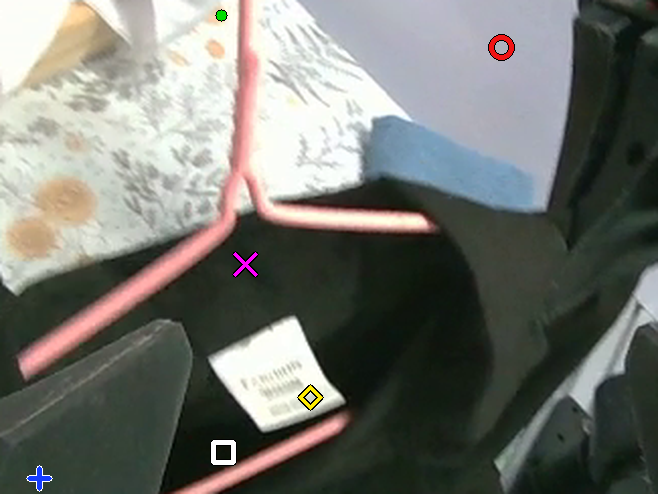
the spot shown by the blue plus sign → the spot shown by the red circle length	78.2 cm.
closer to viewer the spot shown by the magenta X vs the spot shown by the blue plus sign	The spot shown by the blue plus sign.
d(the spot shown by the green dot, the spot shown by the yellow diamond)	57.5 cm.
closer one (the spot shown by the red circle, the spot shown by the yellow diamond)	The spot shown by the yellow diamond.
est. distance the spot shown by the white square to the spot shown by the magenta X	7.1 cm.
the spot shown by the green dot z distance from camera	76.2 cm.
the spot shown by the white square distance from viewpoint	27.7 cm.
